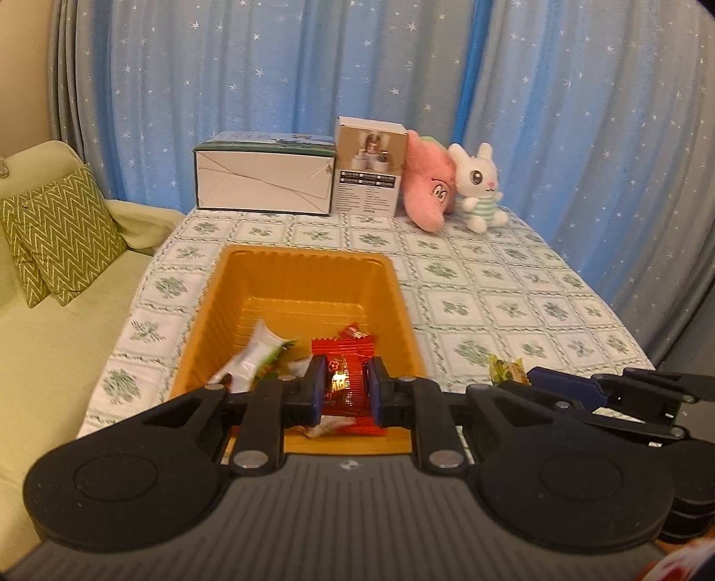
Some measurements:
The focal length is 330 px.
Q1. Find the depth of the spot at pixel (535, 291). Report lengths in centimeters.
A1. It's 52.9 centimeters away.

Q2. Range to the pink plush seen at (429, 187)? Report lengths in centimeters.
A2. The depth is 65.6 centimeters.

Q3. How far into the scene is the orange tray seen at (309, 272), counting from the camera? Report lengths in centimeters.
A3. I'd say 42.7 centimeters.

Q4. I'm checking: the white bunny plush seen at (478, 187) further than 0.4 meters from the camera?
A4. yes

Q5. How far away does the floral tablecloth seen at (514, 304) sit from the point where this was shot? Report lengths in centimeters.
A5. I'd say 49.3 centimeters.

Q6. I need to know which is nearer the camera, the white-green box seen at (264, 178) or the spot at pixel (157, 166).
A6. The white-green box seen at (264, 178).

